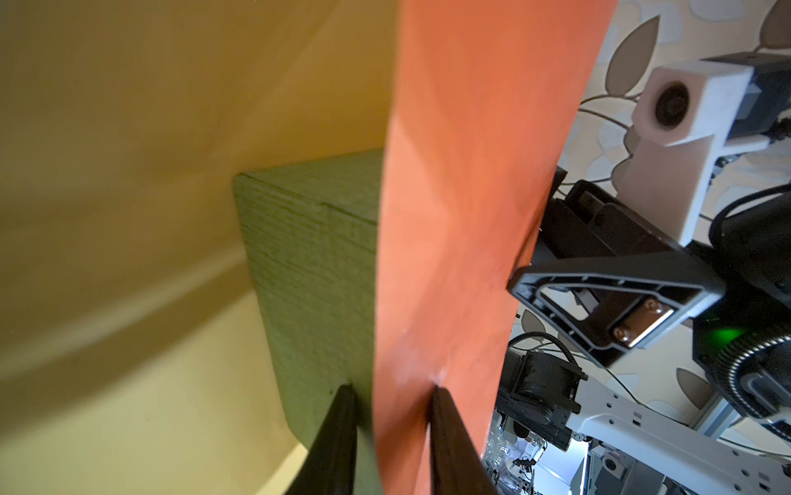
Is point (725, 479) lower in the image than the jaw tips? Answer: Yes
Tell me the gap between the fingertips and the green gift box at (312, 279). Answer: About 0.050m
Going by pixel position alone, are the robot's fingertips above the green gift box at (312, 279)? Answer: No
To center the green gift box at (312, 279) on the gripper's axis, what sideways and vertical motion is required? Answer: Left 0.023m; up 0.044m
